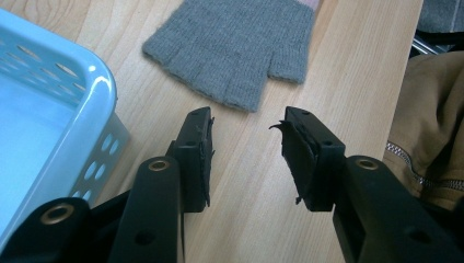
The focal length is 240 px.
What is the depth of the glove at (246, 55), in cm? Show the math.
Physical size ≈ 12.4 cm
Opposite edges: (149, 55), (306, 55)
Size in the image = 306 - 149 = 157 px
Distance = focal length · physical size / size in the image = 240 · 12.4 / 157 = 19.0 cm
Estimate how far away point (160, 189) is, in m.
0.065
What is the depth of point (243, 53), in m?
0.186
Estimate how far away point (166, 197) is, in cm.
6.2
